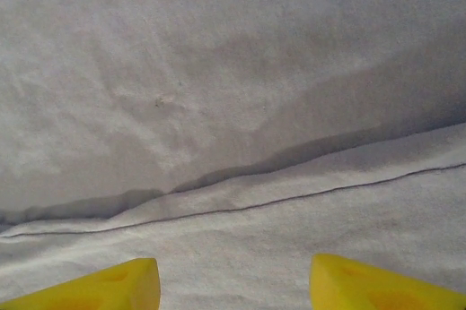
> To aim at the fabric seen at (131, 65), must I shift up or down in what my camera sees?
Go up to aim at the fabric seen at (131, 65).
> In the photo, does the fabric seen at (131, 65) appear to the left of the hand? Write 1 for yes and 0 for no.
1
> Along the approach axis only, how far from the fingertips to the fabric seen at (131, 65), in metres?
Close to 0.089 meters.
